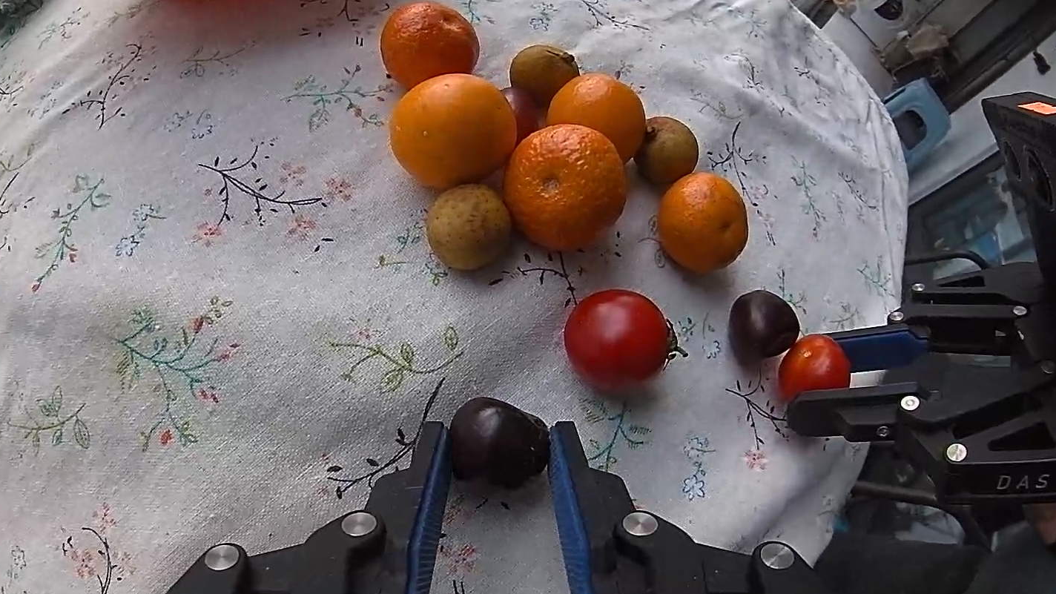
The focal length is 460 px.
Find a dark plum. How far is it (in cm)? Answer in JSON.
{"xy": [499, 452], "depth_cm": 11.3}
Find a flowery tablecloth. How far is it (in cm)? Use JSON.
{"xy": [142, 262], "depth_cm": 11.7}
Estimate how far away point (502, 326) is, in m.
0.14
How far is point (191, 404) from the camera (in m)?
0.11
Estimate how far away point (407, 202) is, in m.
0.15
